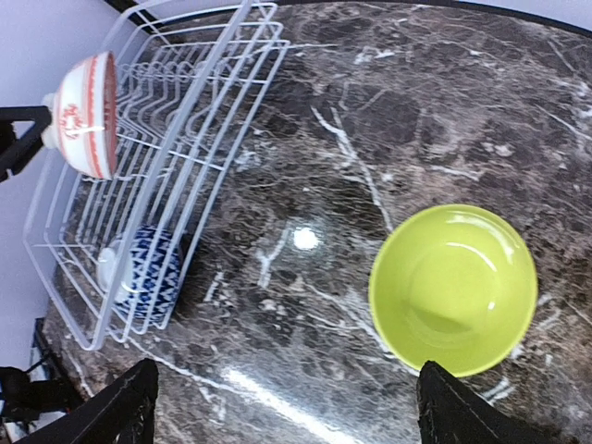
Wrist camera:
Find: distance between gripper tips and the lime-green bowl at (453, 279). Answer in centimeters. Reply in plain English. Something like 17.3 cm.
